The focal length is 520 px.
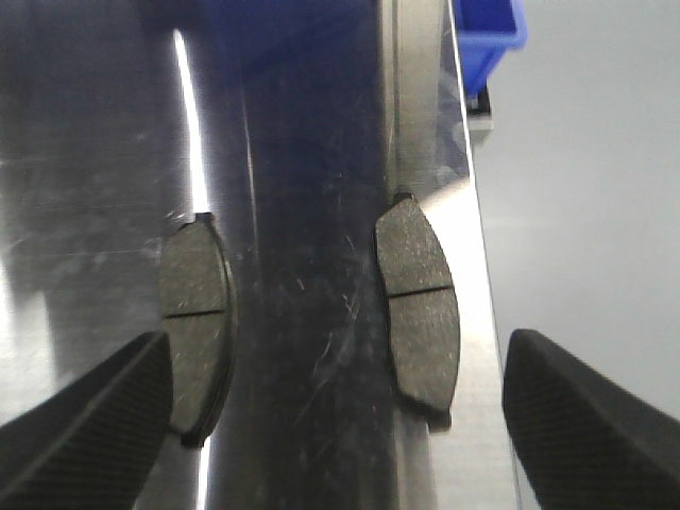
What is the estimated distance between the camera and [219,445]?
0.793ft

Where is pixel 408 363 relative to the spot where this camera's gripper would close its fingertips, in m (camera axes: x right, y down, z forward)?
(0.032, 0.026, 0.118)

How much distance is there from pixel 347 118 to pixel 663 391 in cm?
92.4

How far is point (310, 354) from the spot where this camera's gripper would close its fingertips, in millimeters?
135

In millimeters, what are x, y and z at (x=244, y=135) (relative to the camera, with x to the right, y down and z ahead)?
(-52, -59, 298)

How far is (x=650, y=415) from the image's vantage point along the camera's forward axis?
8.4 centimetres

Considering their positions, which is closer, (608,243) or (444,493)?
(444,493)

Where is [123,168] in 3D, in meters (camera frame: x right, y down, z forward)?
(-0.119, -0.040, 0.295)

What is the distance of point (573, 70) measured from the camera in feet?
3.859

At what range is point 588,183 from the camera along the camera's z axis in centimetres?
108.8

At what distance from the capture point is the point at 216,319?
0.251 meters

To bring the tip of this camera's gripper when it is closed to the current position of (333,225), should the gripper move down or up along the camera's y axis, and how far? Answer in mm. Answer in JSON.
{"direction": "up", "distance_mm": 37}

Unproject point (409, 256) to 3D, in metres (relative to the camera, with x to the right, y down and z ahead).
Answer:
(0.035, 0.008, 0.254)

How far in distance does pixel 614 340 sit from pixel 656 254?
8.51 inches

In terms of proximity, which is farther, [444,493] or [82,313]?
[82,313]

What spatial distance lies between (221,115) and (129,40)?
8.2 centimetres

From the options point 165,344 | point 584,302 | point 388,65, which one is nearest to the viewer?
point 165,344

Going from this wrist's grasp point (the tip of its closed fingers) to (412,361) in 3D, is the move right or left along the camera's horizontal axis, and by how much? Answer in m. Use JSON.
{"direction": "right", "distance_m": 0.034}

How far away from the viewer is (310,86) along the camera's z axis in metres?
0.307

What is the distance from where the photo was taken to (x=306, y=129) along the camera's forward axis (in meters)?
0.297

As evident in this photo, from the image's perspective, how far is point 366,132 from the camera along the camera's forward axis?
0.293 m

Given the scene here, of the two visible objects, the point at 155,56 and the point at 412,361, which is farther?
the point at 155,56

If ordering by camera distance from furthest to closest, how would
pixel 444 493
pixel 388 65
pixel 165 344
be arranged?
pixel 388 65
pixel 444 493
pixel 165 344

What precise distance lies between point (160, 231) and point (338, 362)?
117 millimetres

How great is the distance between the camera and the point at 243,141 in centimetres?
29.7

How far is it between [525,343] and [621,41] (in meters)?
1.323

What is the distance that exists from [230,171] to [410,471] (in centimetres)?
17.5
